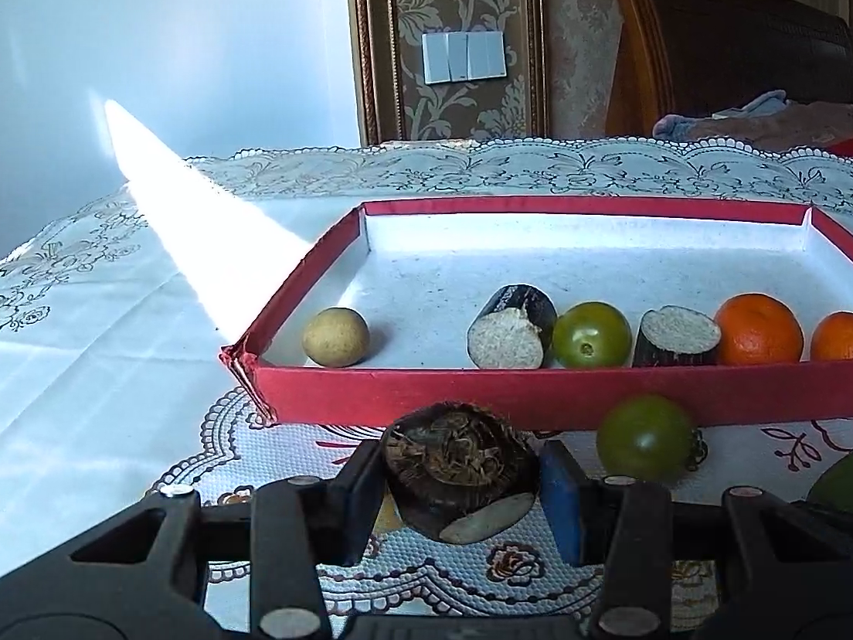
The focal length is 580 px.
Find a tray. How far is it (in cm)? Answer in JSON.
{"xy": [418, 265], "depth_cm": 35.8}
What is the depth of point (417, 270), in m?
0.352
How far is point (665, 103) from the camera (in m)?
1.180
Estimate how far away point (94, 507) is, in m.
0.182
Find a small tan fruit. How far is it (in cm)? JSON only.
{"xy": [336, 335], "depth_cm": 25.0}
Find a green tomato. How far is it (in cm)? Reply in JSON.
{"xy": [645, 440], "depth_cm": 17.6}
